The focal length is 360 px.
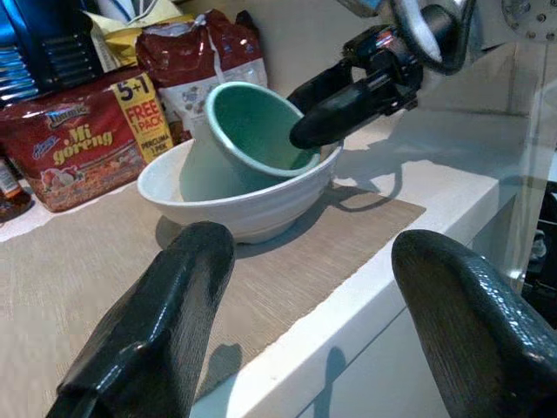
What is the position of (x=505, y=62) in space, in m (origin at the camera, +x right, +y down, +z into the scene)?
(0.199, -0.131, 0.313)

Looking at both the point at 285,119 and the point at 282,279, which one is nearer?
the point at 282,279

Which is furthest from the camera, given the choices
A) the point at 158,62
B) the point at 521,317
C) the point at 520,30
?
the point at 158,62

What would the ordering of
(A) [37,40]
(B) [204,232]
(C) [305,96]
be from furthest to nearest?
(A) [37,40]
(C) [305,96]
(B) [204,232]

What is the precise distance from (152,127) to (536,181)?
0.442 meters

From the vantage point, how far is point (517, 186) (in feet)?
1.084

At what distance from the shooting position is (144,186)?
0.258 meters

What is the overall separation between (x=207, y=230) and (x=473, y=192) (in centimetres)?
26.7

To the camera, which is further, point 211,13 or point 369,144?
point 211,13

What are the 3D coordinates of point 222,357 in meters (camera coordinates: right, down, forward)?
(-0.033, 0.082, 0.195)

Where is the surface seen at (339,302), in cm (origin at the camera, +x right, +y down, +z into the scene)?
(3.5, 5.7, 21.5)

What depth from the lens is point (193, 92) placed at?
0.457 m

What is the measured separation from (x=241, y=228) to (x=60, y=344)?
0.137 m

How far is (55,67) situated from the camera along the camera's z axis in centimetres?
53.9

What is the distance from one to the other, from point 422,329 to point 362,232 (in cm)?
18.4

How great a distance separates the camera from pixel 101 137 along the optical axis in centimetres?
41.8

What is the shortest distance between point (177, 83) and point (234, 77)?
0.082 meters

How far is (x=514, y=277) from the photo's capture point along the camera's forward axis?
16.91 inches

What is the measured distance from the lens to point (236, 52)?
1.594 ft

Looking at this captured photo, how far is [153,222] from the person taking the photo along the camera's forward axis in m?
0.346

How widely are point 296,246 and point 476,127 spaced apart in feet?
0.736

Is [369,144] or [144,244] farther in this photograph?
[369,144]

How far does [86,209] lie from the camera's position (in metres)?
0.404
